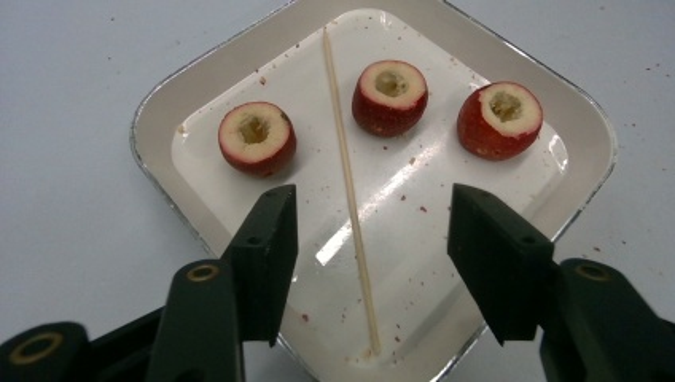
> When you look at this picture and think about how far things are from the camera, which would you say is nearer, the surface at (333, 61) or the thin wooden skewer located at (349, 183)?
The thin wooden skewer located at (349, 183) is closest.
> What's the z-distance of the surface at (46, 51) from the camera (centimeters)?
Its depth is about 17.4 centimeters.
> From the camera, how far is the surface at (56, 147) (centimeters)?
Somewhere near 15.2 centimeters.
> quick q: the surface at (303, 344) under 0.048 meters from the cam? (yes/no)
No.
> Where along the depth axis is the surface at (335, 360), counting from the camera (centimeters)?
Roughly 11.4 centimeters from the viewpoint.
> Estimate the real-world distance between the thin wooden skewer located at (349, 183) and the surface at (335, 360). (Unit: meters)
About 0.065 meters, straight-line.
